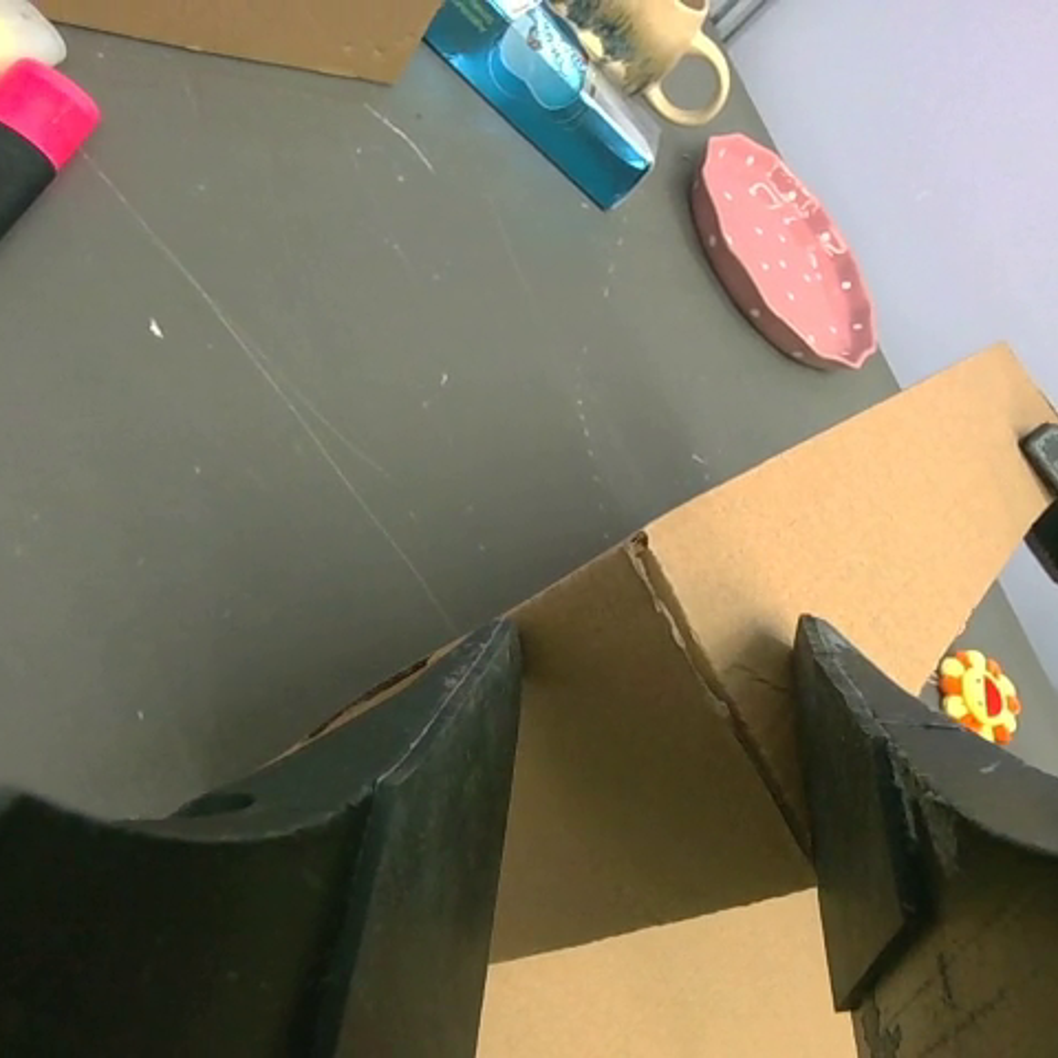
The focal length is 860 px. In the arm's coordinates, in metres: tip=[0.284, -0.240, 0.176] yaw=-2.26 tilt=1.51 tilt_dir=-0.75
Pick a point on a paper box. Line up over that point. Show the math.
Paper box: at (353, 38)
Spot straight below the gripper: (655, 641)
Offset right in the picture ≈ -0.067 m
Offset up in the picture ≈ 0.327 m
Picture right, in the arm's axes = (cos(yaw), sin(yaw)) = (cos(-2.26), sin(-2.26)) = (-0.636, -0.772)
Picture up, in the arm's axes = (-sin(yaw), cos(yaw)) = (0.772, -0.636)
Move = offset right × picture right + offset up × picture up = -0.067 × (-0.636, -0.772) + 0.327 × (0.772, -0.636) = (0.295, -0.156) m
Goal = tip + move = (0.284, -0.240) + (0.295, -0.156) = (0.579, -0.396) m
Distance to move = √(0.295² + (-0.156)²) = 0.334 m
Lined up before the move (within 0.02 m)? 0.334 ≥ 0.02, so no
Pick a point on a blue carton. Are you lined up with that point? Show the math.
Blue carton: at (510, 45)
Spot straight below the gripper: (655, 641)
Offset right in the picture ≈ 0.001 m
Offset up in the picture ≈ 0.403 m
Picture right, in the arm's axes = (cos(yaw), sin(yaw)) = (cos(-2.26), sin(-2.26)) = (-0.636, -0.772)
Picture up, in the arm's axes = (-sin(yaw), cos(yaw)) = (0.772, -0.636)
Move = offset right × picture right + offset up × picture up = 0.001 × (-0.636, -0.772) + 0.403 × (0.772, -0.636) = (0.310, -0.257) m
Goal = tip + move = (0.284, -0.240) + (0.310, -0.257) = (0.594, -0.497) m
Distance to move = √(0.310² + (-0.257)²) = 0.403 m
Lined up (within 0.02 m)? 0.403 ≥ 0.02, so no
